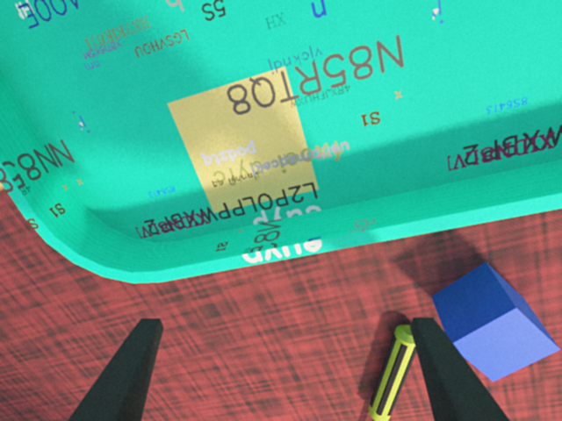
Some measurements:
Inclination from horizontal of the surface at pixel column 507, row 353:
0 degrees
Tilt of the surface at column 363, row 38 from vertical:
90 degrees
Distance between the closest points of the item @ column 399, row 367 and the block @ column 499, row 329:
18 mm
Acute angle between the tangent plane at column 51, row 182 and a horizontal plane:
90 degrees
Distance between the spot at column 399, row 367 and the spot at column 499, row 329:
62 mm
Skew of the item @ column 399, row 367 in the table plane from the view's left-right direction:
84 degrees
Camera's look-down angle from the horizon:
62 degrees
